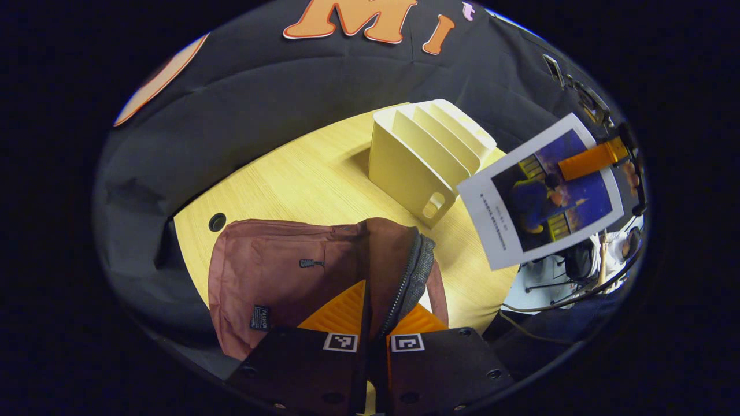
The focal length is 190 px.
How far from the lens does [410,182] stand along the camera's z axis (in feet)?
1.238

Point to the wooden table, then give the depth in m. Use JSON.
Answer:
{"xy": [312, 179], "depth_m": 0.468}

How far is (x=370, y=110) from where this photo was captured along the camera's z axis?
2.169ft

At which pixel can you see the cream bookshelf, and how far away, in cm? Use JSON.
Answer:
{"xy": [425, 164], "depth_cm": 31.5}

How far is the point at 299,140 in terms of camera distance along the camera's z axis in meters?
0.549

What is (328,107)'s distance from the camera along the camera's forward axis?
49.1cm

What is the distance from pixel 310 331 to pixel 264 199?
17.24 inches

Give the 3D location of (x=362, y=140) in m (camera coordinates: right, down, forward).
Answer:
(-0.025, -0.281, 0.585)

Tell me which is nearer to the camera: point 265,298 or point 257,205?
point 265,298

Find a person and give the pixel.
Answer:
(615, 248)

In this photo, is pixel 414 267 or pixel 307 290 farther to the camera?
pixel 307 290

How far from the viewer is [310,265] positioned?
0.858 ft

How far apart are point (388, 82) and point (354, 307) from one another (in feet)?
2.488

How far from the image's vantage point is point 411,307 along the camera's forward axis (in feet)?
0.319

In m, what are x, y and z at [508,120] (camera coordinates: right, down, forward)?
(0.885, -0.668, 0.784)

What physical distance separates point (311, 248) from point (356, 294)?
0.593 ft

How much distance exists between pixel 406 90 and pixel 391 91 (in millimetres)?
97

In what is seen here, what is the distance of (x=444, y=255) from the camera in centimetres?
39.4

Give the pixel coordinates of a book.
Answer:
[540,193]

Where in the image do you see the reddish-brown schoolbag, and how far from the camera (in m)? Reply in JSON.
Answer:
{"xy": [272, 271], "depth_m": 0.242}

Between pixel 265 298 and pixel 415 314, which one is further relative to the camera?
pixel 265 298

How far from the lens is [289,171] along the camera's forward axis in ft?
1.560
